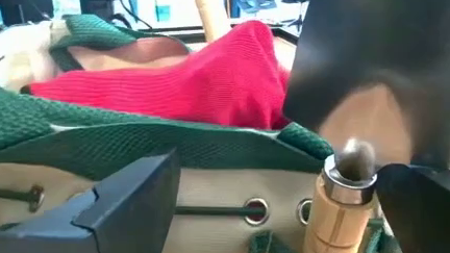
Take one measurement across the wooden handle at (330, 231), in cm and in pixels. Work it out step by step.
True span: about 1.6 cm
Opposite edges: (307, 227), (360, 238)
Span in pixels = sqrt((360 - 307)^2 + (238 - 227)^2) = 54 px
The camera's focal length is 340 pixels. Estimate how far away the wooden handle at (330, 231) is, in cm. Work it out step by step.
Depth = focal length * true span / span in pixels = 340 * 1.6 / 54 = 10.1 cm
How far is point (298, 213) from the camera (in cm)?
11.9
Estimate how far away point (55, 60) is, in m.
0.186
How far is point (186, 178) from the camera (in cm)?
11.8
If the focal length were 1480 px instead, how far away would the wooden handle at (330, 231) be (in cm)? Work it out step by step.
Depth = focal length * true span / span in pixels = 1480 * 1.6 / 54 = 43.9 cm
